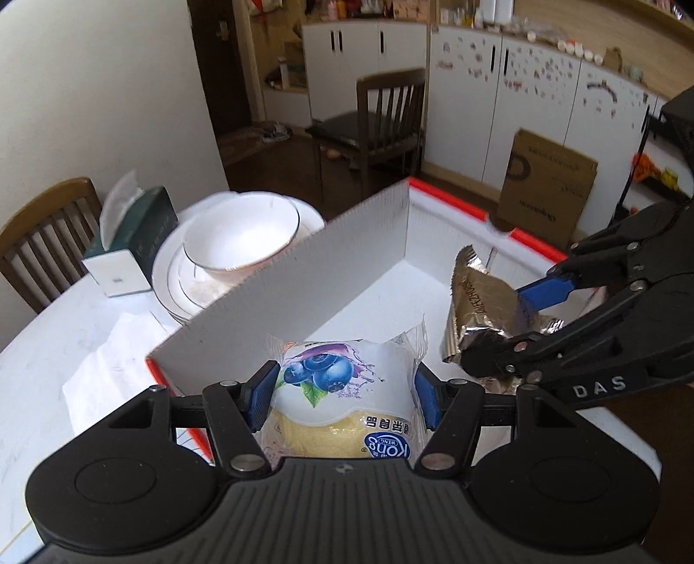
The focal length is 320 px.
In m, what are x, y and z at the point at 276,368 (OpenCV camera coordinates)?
(-0.028, 0.033, 0.130)

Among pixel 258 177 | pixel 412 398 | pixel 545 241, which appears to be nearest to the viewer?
pixel 412 398

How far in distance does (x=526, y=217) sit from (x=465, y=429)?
1.717 metres

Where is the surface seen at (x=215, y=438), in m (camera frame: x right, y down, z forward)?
(-0.031, 0.036, 0.068)

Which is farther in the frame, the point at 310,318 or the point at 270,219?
the point at 270,219

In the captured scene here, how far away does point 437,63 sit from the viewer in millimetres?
1392

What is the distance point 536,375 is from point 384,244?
0.237m

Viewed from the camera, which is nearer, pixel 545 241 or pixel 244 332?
pixel 244 332

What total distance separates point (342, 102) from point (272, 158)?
664 mm

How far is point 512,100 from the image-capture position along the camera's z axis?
1264mm

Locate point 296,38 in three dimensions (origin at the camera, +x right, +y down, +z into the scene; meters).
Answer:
(-0.352, -1.893, 1.899)

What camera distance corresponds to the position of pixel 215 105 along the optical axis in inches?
91.95

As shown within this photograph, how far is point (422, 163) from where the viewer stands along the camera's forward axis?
1.904 meters

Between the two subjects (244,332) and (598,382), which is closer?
(598,382)

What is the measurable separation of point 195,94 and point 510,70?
140.8 centimetres

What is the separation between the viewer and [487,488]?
48mm

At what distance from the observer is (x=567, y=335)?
0.109m

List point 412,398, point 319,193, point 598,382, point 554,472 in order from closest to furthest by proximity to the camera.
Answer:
point 554,472 < point 598,382 < point 412,398 < point 319,193

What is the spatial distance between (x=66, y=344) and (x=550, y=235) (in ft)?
6.083

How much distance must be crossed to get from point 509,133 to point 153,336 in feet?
5.733

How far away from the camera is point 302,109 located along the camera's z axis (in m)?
2.309

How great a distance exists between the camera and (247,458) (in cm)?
6.1

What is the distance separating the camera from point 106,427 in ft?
0.208
